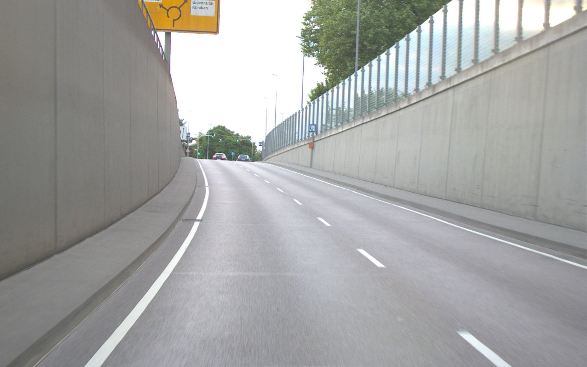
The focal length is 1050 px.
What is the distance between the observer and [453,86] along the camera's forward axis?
3621cm

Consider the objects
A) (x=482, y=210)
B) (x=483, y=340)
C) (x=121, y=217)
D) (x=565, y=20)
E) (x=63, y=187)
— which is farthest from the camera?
(x=482, y=210)

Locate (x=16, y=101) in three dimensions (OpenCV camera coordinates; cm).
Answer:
(-304, -86, 1158)

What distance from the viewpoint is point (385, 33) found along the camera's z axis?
70.6m

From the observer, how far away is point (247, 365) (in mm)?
8221

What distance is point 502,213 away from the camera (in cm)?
2833

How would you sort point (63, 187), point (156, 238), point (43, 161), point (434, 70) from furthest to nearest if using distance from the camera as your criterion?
point (434, 70)
point (156, 238)
point (63, 187)
point (43, 161)

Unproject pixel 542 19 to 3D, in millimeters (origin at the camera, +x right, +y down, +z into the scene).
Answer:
(6543, -4168, 27347)

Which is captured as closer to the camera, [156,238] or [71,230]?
[71,230]

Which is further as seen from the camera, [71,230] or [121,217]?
[121,217]

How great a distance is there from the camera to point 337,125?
6944 centimetres

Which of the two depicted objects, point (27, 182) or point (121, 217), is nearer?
point (27, 182)

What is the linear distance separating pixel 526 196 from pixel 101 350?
19.1m

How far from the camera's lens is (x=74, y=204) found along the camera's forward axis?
49.7 ft

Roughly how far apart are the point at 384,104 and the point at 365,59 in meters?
10.7

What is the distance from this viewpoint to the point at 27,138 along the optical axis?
476 inches

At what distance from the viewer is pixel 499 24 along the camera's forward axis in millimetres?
31123

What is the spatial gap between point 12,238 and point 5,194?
58 cm

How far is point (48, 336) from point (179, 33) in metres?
36.2

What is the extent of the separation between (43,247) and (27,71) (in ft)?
7.29

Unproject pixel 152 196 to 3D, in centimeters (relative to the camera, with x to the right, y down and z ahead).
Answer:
(-365, 43, 2736)

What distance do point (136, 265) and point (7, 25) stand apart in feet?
13.9

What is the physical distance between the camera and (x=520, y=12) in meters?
28.8
